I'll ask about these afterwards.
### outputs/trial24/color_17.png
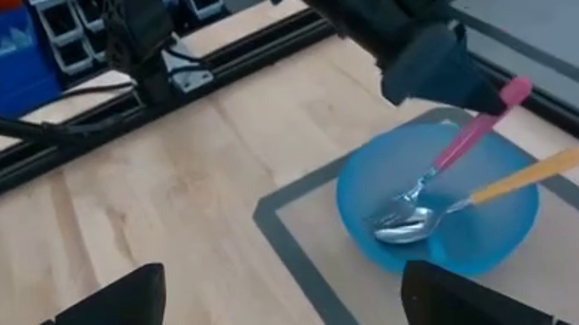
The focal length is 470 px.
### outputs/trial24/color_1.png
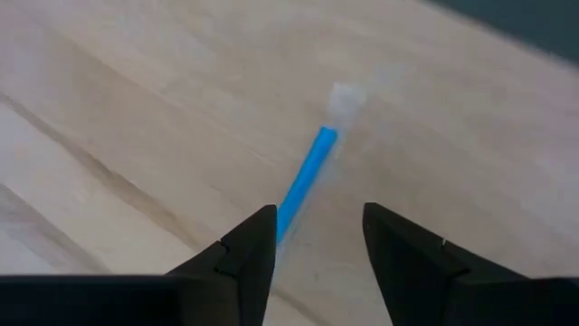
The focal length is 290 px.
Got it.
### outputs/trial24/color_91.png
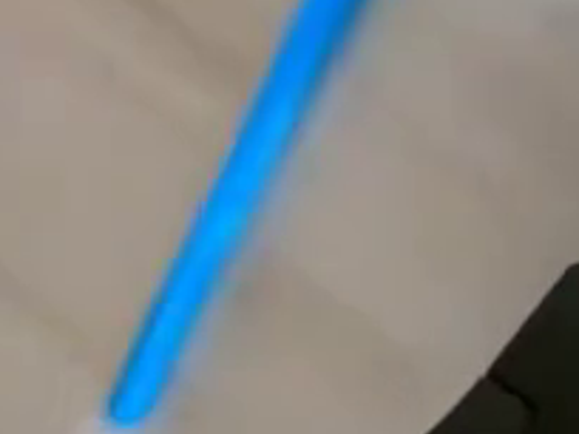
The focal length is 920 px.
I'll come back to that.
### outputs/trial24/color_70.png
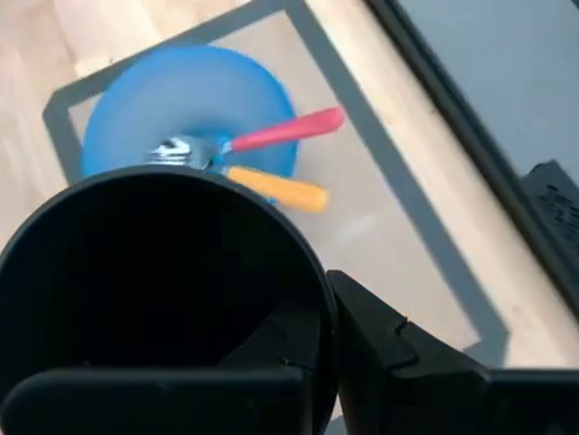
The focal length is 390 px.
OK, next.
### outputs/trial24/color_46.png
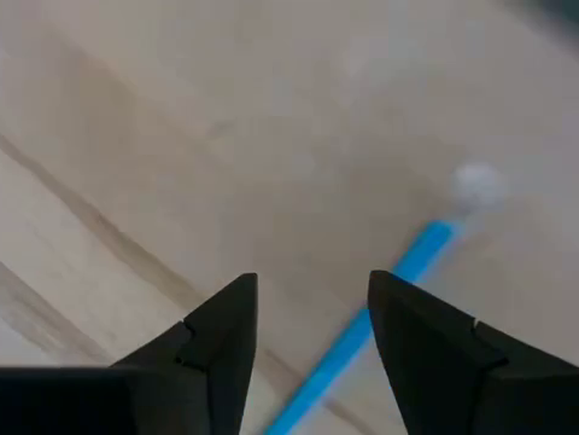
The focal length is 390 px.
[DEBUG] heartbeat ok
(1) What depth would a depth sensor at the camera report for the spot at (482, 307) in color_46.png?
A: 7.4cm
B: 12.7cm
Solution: B: 12.7cm
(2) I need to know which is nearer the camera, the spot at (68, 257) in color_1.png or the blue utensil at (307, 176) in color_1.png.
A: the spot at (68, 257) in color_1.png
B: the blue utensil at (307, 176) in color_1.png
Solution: B: the blue utensil at (307, 176) in color_1.png
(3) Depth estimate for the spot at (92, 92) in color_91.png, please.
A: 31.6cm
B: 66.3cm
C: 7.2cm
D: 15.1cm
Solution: D: 15.1cm
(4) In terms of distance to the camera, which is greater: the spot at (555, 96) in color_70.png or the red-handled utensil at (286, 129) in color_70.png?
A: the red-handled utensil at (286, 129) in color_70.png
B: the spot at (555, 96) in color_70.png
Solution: B: the spot at (555, 96) in color_70.png
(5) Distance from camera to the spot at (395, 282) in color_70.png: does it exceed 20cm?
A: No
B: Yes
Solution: B: Yes
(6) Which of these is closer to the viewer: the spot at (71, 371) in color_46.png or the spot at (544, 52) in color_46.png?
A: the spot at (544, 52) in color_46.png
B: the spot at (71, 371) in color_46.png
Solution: B: the spot at (71, 371) in color_46.png
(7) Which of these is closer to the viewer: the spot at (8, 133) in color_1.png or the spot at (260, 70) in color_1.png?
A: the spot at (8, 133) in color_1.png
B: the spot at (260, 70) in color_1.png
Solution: B: the spot at (260, 70) in color_1.png
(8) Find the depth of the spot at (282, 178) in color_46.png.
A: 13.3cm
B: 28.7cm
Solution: A: 13.3cm
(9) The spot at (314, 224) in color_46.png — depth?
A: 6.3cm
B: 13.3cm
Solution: B: 13.3cm
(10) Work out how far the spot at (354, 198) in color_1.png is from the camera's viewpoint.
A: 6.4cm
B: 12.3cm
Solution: B: 12.3cm
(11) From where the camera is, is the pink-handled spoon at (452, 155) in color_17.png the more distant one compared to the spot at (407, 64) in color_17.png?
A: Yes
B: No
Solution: A: Yes
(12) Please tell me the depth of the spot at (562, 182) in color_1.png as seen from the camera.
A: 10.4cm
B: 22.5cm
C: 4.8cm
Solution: A: 10.4cm
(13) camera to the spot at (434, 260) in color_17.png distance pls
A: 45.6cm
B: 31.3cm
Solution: A: 45.6cm
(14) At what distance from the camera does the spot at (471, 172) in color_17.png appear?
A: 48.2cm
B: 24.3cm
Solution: A: 48.2cm
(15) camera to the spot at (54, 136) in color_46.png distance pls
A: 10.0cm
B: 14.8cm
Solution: B: 14.8cm
